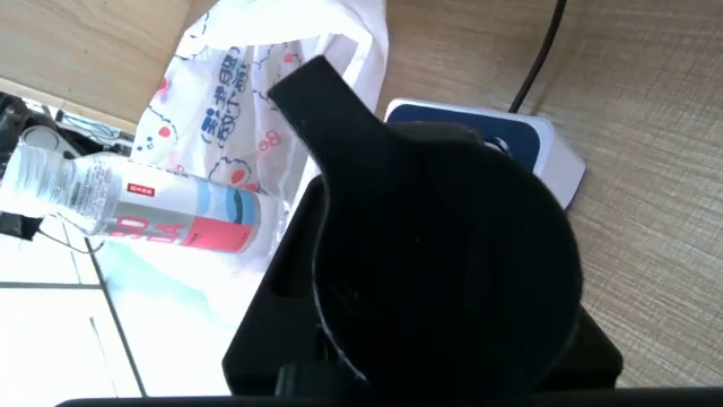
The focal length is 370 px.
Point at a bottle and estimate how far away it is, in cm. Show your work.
Pixel: (127, 199)
Edges: (132, 239), (152, 166)
Apparent size = sqrt((152 - 132)**2 + (239 - 166)**2) = 76 px
True size ~ 5.1 cm
Distance = focal length * true size / apparent size = 370 * 5.1 / 76 = 24.8 cm
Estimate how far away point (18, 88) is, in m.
0.547
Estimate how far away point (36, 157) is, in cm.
21.0
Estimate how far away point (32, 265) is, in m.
2.346
